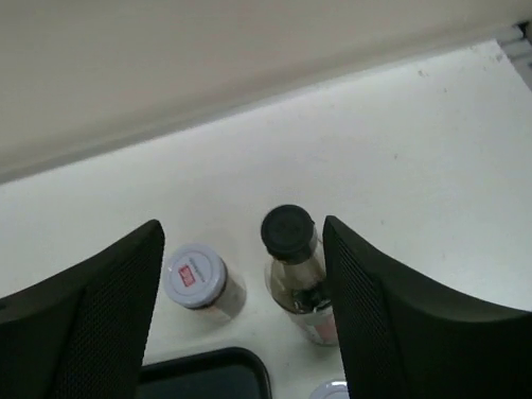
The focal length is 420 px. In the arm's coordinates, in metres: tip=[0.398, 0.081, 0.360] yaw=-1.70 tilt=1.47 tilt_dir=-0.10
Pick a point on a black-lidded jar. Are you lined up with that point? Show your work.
Black-lidded jar: at (295, 271)
Spot straight below the gripper: (341, 371)
Offset right in the picture ≈ -0.004 m
Offset up in the picture ≈ 0.028 m
Picture right, in the arm's axes = (cos(yaw), sin(yaw)) = (cos(-1.70), sin(-1.70)) = (-0.129, -0.992)
Picture up, in the arm's axes = (-sin(yaw), cos(yaw)) = (0.992, -0.129)
Move = offset right · picture right + offset up · picture up = -0.004 · (-0.129, -0.992) + 0.028 · (0.992, -0.129) = (0.028, 0.000) m
New position = tip + move = (0.398, 0.081) + (0.028, 0.000) = (0.426, 0.081) m
Length of the move = √(0.028² + 0.000²) = 0.028 m
Lined up (within 0.02 m)? 0.028 ≥ 0.02, so no
